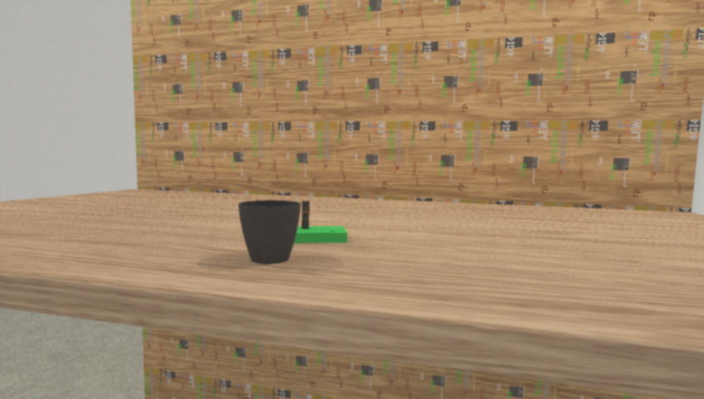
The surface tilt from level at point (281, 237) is 77 degrees.
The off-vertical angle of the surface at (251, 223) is 9 degrees.
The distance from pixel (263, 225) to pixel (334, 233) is 11.9 centimetres.
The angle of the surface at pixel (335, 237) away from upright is 1 degree.
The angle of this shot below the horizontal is 6 degrees.
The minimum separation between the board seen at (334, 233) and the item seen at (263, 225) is 4.7 centimetres.
